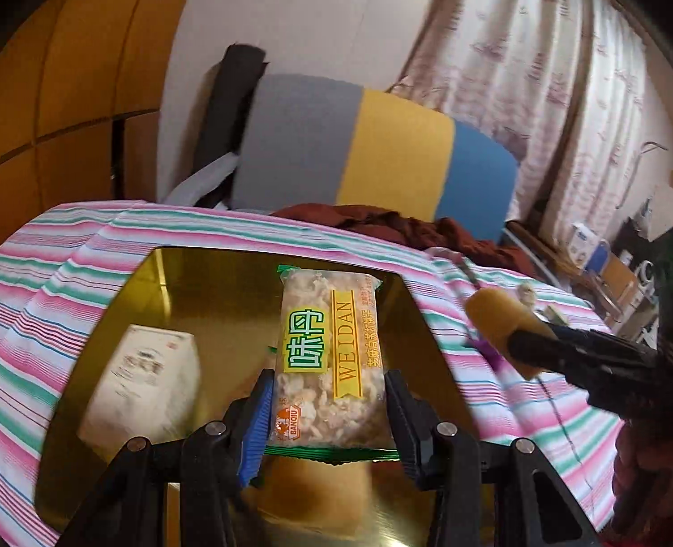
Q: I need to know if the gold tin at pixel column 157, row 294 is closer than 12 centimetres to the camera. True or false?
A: False.
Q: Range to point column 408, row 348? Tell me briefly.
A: 25.6 centimetres from the camera.
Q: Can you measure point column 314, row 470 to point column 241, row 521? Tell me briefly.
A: ~6.5 centimetres
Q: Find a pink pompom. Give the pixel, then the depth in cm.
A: I can't tell, because I don't see any pink pompom.
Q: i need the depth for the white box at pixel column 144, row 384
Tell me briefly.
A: 12.1 centimetres, roughly.
